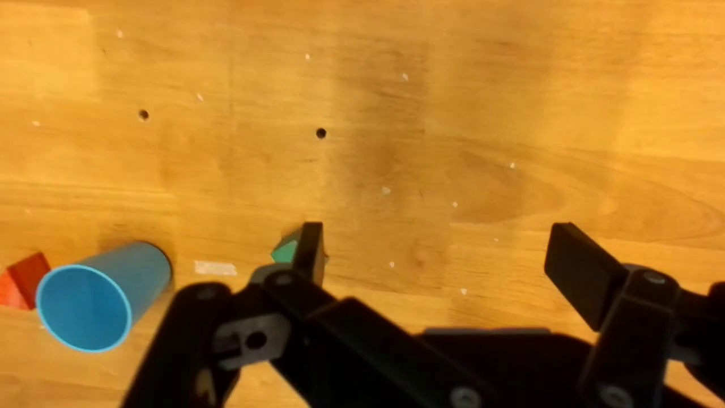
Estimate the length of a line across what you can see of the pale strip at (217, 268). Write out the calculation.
True size ≈ 4.1 cm
Endpoints: (194, 267), (235, 270)
Size in the image = √((235 - 194)² + (270 - 267)²) = 41 px
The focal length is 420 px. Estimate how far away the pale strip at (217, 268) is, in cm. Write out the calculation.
Distance = focal length · true size / size in the image = 420 · 4.1 / 41 = 42.0 cm
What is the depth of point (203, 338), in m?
0.089
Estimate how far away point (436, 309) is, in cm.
39.2
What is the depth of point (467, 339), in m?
0.094
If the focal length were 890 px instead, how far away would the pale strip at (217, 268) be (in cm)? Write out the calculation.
Distance = focal length · true size / size in the image = 890 · 4.1 / 41 = 89.0 cm
